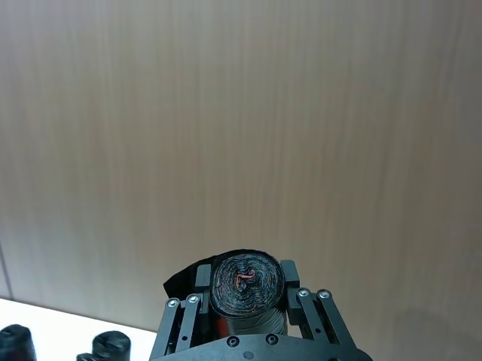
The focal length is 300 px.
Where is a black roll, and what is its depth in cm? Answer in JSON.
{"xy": [111, 345], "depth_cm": 32.5}
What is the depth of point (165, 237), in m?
0.48
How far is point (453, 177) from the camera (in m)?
0.35
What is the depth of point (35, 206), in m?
0.54
